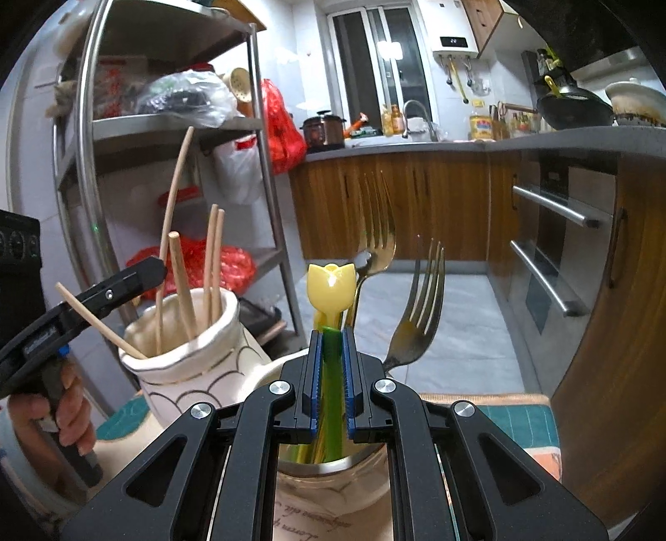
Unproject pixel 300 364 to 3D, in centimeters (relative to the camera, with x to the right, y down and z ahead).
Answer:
(-1.3, 3.6, 9.7)

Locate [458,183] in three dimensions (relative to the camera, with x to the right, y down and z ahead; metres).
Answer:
(0.693, -0.506, 1.230)

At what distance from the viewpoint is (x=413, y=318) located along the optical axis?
11.7cm

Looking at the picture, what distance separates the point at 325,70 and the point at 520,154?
62.84 inches

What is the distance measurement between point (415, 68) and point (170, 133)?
6.601ft

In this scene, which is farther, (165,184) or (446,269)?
(446,269)

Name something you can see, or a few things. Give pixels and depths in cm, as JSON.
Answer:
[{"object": "jar", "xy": [333, 479], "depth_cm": 8.2}, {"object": "green tulip-topped utensil", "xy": [332, 291], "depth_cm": 13.3}]

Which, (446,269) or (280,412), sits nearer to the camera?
(280,412)

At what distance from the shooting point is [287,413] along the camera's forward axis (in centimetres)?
7.2

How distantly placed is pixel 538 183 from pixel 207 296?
0.882 m

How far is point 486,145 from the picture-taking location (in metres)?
1.046

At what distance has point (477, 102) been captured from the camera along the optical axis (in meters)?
1.224

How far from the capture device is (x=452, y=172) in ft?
3.997

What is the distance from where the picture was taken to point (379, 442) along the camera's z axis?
0.223ft

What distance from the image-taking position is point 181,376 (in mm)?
101

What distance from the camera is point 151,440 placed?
168 mm

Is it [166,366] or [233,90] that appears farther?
[233,90]

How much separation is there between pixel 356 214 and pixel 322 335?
1456 millimetres
